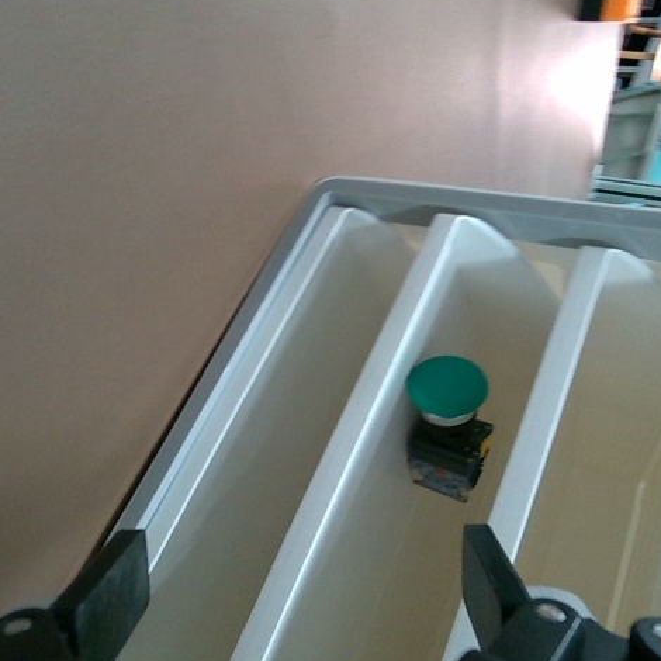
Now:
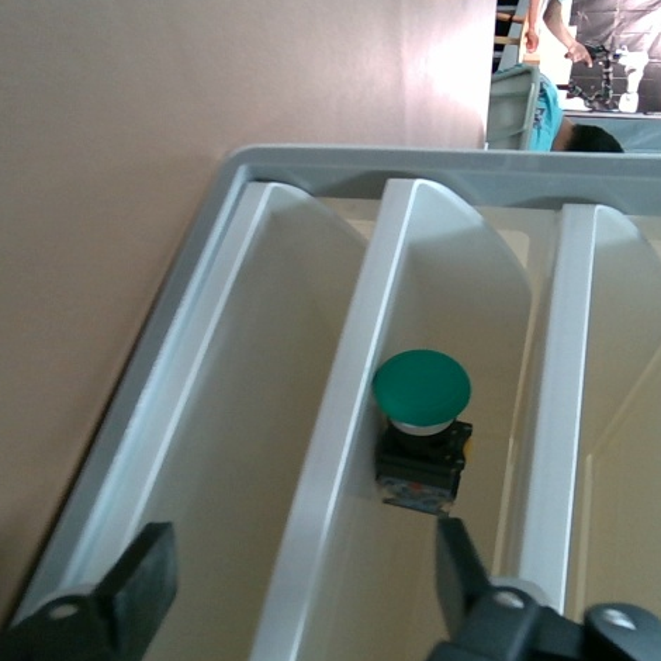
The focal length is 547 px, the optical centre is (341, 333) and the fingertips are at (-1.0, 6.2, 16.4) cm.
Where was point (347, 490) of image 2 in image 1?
[373, 470]
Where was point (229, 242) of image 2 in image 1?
[308, 253]
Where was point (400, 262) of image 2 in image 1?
[440, 282]
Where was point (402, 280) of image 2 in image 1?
[446, 296]
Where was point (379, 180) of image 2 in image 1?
[431, 213]
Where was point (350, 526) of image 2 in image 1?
[380, 502]
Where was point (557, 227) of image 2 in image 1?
[573, 264]
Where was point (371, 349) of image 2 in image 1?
[399, 354]
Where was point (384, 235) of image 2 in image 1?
[424, 261]
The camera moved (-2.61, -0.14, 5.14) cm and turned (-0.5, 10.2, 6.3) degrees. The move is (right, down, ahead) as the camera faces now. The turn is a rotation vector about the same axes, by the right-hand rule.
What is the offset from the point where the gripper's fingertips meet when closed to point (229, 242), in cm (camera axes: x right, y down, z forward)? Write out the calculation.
In image 1: (308, 253)
Lens distortion: small
Corrected for the turn = (308, 253) rotated by (0.5, -10.2, -6.3) degrees = (199, 255)
Shift in x = 199 − 229 = -30 px
Pixels from centre = 199 − 341 = -142 px
Depth = (focal length × move right − pixels from centre × move ahead) ÷ shift = (547 × (-2.61) − (-142) × 5.14) ÷ (-30) = (-1427.67 − (-729.88)) ÷ (-30) = -697.79 ÷ (-30) = 23.3 cm
Right of the camera = (x − centre x) × depth ÷ focal length = (229 − 341) × 23.3 ÷ 547 = -4.8 cm
Down from the camera = (y − centre y) × depth ÷ focal length = (242 − 333) × 23.3 ÷ 547 = -3.9 cm
From the fingertips = (right, down, depth) − fingertips = (-4.8, -3.9, 23.3) − (-1.0, 6.2, 16.4) = (-3.8, -10.1, 6.9) cm
Between the fingers? no
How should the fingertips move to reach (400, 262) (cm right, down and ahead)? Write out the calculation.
In image 1: (440, 282)
Lens distortion: small
Corrected for the turn = (440, 282) rotated by (0.5, -10.2, -6.3) degrees = (335, 273)
Shift in x = 335 − 400 = -65 px
Pixels from centre = 335 − 341 = -6 px
Depth = (focal length × move right − pixels from centre × move ahead) ÷ shift = (547 × (-2.61) − (-6) × 5.14) ÷ (-65) = (-1427.67 − (-30.84)) ÷ (-65) = -1396.83 ÷ (-65) = 21.5 cm
Right of the camera = (x − centre x) × depth ÷ focal length = (400 − 341) × 21.5 ÷ 547 = 2.3 cm
Down from the camera = (y − centre y) × depth ÷ focal length = (262 − 333) × 21.5 ÷ 547 = -2.8 cm
From the fingertips = (right, down, depth) − fingertips = (2.3, -2.8, 21.5) − (-1.0, 6.2, 16.4) = (3.3, -9.0, 5.1) cm
Between the fingers? no
